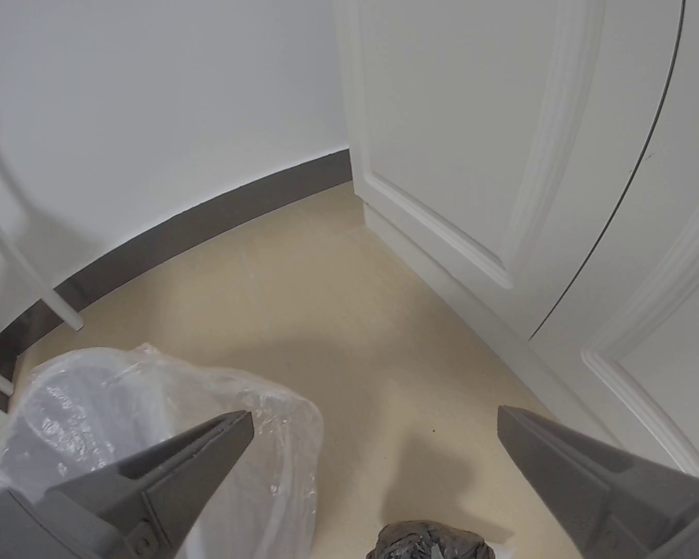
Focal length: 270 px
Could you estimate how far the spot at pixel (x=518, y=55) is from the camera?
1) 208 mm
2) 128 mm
2
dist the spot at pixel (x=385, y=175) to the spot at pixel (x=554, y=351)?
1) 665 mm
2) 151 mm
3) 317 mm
3
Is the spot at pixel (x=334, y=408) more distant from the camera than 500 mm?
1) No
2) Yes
1
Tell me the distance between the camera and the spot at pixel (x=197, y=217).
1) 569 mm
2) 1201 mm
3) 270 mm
1
